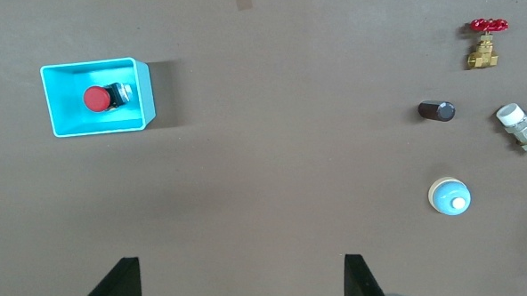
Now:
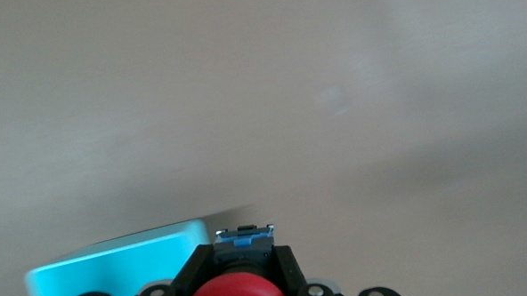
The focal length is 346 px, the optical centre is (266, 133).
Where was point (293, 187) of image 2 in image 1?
[207, 52]
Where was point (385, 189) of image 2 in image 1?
[265, 64]
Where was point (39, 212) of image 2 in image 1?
[44, 41]
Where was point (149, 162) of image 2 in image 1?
[118, 20]
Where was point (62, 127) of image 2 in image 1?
out of view
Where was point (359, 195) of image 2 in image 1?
[248, 64]
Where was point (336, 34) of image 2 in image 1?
out of view
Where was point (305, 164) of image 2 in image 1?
[217, 38]
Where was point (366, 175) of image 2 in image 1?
[254, 52]
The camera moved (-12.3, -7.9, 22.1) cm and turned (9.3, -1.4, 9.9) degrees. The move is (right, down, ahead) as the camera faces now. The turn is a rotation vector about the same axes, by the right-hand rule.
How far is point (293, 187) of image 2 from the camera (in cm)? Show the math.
Match in image 1: (207, 52)
Lens distortion: small
Without the rotation = (207, 52) rotated by (-9.3, 1.4, -9.9) degrees = (209, 120)
Disparity in x = 209 - 293 = -84 px
Pixels from centre = 209 - 266 = -57 px
Depth = (focal length * move right - pixels from centre * move ahead) / disparity = (346 * (-12.3) - (-57) * 22.1) / (-84) = (-4255.8 - (-1259.7)) / (-84) = -2996.1 / (-84) = 35.7 cm
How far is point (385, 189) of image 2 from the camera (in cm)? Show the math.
Match in image 1: (265, 64)
Lens distortion: small
Without the rotation = (265, 64) rotated by (-9.3, 1.4, -9.9) degrees = (267, 121)
Disparity in x = 267 - 385 = -118 px
Pixels from centre = 267 - 266 = 1 px
Depth = (focal length * move right - pixels from centre * move ahead) / disparity = (346 * (-12.3) - 1 * 22.1) / (-118) = (-4255.8 - 22.1) / (-118) = -4277.9 / (-118) = 36.3 cm
